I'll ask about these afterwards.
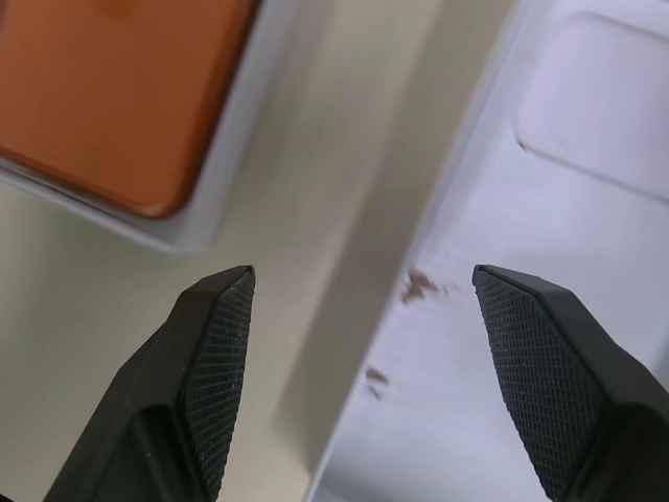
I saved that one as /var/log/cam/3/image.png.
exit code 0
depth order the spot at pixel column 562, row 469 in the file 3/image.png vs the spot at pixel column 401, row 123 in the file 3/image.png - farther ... The spot at pixel column 401, row 123 in the file 3/image.png.
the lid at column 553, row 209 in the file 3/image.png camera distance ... 133 millimetres.
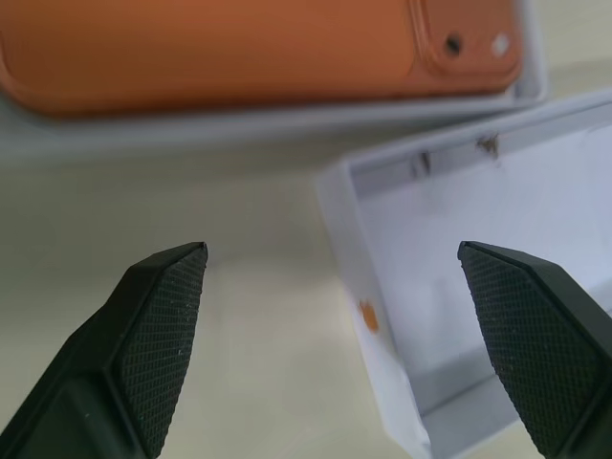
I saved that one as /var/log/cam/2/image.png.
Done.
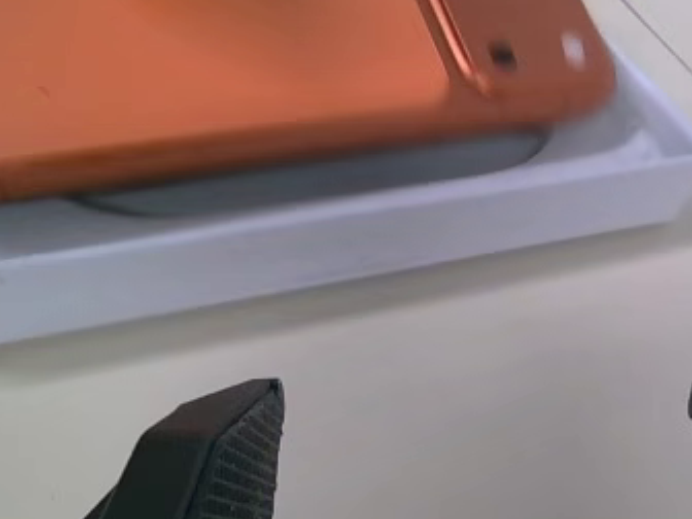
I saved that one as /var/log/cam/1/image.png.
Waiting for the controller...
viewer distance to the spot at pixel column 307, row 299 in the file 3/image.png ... 144 millimetres.
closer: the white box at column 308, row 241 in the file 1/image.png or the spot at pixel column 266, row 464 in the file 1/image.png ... The spot at pixel column 266, row 464 in the file 1/image.png.
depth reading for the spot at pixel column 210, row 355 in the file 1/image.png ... 170 millimetres.
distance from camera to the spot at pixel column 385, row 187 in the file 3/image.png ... 139 millimetres.
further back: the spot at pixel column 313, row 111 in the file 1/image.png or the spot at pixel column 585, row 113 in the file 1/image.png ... The spot at pixel column 585, row 113 in the file 1/image.png.
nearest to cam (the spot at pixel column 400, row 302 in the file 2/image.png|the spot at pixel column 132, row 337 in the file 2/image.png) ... The spot at pixel column 132, row 337 in the file 2/image.png.
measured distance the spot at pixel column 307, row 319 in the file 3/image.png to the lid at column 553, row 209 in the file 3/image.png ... 89 millimetres.
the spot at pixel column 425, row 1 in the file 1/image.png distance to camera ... 202 millimetres.
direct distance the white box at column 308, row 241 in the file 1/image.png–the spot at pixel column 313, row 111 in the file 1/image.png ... 27 millimetres.
